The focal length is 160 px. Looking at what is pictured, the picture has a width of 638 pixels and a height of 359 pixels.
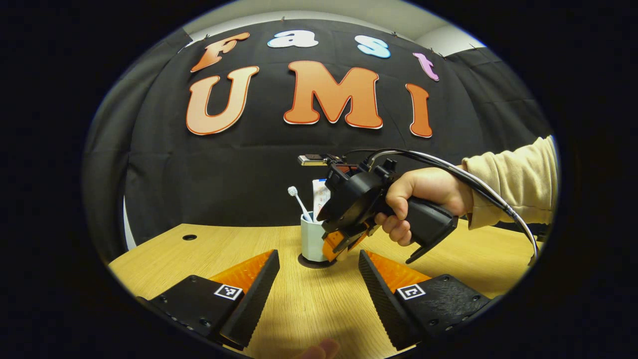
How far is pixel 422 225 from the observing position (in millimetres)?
149

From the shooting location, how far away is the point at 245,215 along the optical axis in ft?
1.751

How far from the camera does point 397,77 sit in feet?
1.754

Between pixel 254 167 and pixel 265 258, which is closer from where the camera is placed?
pixel 265 258

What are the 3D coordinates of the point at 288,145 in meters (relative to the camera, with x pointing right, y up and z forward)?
(-0.100, 0.150, 0.514)

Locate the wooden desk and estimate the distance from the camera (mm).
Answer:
(209, 249), 329 mm

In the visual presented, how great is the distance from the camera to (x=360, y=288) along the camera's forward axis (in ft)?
0.719

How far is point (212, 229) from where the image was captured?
0.469 meters

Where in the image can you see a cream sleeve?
(518, 184)

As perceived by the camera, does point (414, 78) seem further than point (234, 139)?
Yes

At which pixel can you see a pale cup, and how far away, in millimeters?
(313, 239), 293 millimeters

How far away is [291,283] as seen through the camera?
0.241 m

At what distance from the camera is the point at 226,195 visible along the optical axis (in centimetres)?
50.7

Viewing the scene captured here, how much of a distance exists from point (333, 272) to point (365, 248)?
0.446ft

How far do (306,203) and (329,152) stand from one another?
22.0cm

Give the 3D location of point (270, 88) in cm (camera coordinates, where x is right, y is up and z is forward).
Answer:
(-17.1, 39.5, 45.7)

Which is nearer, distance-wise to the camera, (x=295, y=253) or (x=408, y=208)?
(x=408, y=208)

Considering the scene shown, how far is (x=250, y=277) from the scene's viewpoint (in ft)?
0.300

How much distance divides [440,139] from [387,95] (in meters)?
0.395

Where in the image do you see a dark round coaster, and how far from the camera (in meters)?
(306, 261), 0.323 meters

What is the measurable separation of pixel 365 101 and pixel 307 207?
0.509 metres
